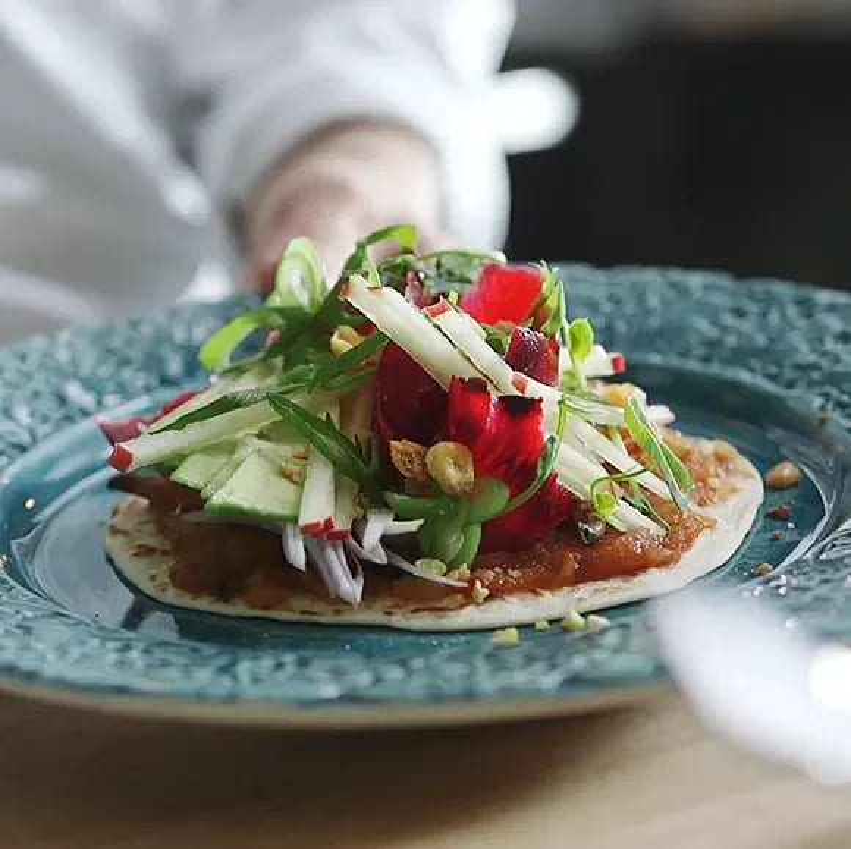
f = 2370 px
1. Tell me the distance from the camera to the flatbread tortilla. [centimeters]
49.0 cm
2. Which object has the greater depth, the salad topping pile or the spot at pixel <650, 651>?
the salad topping pile
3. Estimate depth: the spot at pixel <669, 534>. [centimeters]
51.2 cm
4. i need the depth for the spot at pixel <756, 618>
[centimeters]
45.0 cm
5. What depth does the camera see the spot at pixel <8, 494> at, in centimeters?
56.8 cm
